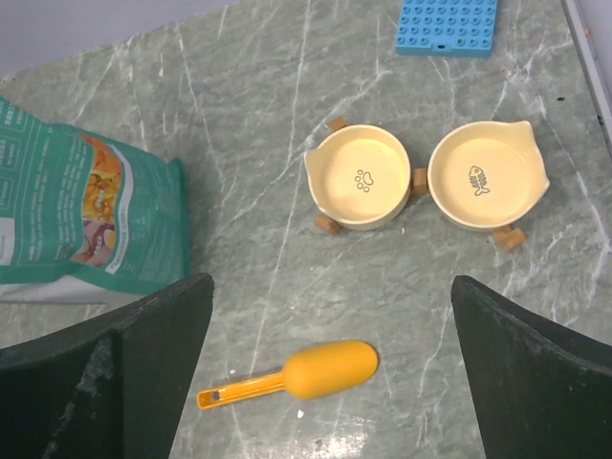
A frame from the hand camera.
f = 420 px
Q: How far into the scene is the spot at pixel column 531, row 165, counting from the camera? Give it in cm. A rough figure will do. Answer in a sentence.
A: The spot at pixel column 531, row 165 has a depth from the camera of 45 cm.
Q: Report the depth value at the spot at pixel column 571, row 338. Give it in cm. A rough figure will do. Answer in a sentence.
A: The z-distance from the camera to the spot at pixel column 571, row 338 is 8 cm.
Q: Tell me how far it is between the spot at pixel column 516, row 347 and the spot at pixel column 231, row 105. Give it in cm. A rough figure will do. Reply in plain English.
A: Straight-line distance, the spot at pixel column 516, row 347 to the spot at pixel column 231, row 105: 62 cm.
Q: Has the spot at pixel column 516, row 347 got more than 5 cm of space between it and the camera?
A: Yes
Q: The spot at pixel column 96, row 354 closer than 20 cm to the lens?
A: Yes
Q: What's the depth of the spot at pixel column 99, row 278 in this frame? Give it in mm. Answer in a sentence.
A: The range from the camera to the spot at pixel column 99, row 278 is 484 mm.
